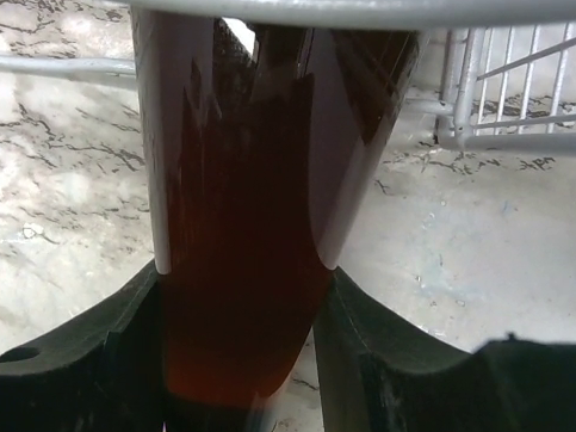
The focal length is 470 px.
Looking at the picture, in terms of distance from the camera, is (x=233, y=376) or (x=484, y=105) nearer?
(x=233, y=376)

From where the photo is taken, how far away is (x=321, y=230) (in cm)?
10.2

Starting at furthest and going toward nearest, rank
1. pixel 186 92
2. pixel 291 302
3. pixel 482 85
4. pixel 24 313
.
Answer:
pixel 24 313 > pixel 482 85 > pixel 291 302 > pixel 186 92

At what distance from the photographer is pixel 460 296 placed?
0.503 feet

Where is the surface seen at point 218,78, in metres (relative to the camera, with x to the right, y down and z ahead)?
(-0.012, -0.025, 0.083)

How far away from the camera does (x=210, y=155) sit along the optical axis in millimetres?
90

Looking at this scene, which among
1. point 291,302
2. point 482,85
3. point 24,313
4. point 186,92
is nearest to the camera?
point 186,92

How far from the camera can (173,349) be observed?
0.114m

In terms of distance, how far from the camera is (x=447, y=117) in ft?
0.477

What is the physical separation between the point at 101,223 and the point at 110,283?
0.021m

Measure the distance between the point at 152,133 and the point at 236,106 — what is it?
0.023 metres

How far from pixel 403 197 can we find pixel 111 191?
0.314ft

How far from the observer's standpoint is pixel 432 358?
70 mm

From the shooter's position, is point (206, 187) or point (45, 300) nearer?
point (206, 187)

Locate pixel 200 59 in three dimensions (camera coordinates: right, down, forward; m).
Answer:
(-0.016, -0.028, 0.082)

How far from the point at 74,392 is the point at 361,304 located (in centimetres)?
5.8

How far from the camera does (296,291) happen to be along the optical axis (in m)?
0.106

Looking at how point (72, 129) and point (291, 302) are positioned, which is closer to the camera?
point (291, 302)

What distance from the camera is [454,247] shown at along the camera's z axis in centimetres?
15.1

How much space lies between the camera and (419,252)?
152mm

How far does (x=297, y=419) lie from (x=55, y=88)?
0.138 m

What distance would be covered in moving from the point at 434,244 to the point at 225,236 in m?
0.080

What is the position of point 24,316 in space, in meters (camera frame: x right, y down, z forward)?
(-0.094, 0.036, 0.162)
